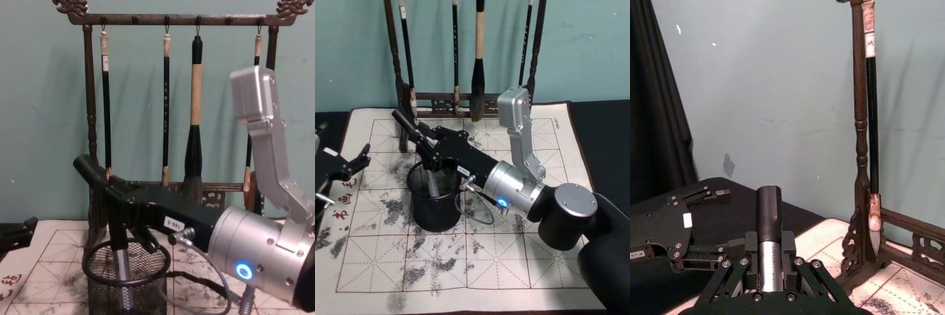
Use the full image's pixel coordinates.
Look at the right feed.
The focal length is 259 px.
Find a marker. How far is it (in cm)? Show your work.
Pixel: (769, 216)
Edges: (757, 239), (781, 238)
Apparent size = sqrt((781 - 757)^2 + (239 - 238)^2) = 24 px
Actual size ≈ 1.4 cm
Depth = focal length * actual size / apparent size = 259 * 1.4 / 24 = 15.1 cm
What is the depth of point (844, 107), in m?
0.424
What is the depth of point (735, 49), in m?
0.604
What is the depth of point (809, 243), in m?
0.423
